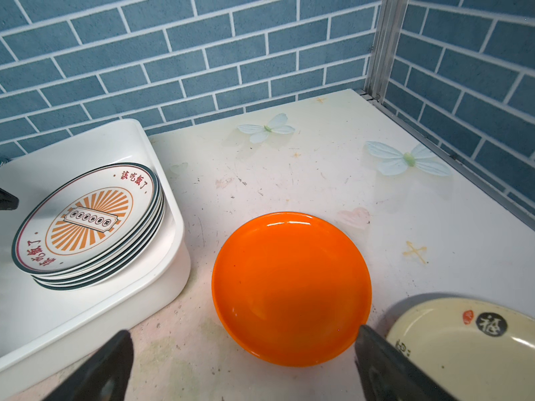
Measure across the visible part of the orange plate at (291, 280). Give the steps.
True span ≈ 14.8 cm
Edge pixels: (252, 353), (330, 224)
Apparent span = sqrt((330 - 252)^2 + (353 - 224)^2) = 151 px
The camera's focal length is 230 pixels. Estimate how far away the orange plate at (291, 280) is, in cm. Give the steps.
Depth = focal length * true span / apparent span = 230 * 14.8 / 151 = 22.5 cm
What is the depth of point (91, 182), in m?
0.350
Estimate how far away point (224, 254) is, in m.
0.253
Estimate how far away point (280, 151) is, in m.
0.396
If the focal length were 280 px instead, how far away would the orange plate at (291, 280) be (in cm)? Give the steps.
Depth = focal length * true span / apparent span = 280 * 14.8 / 151 = 27.4 cm
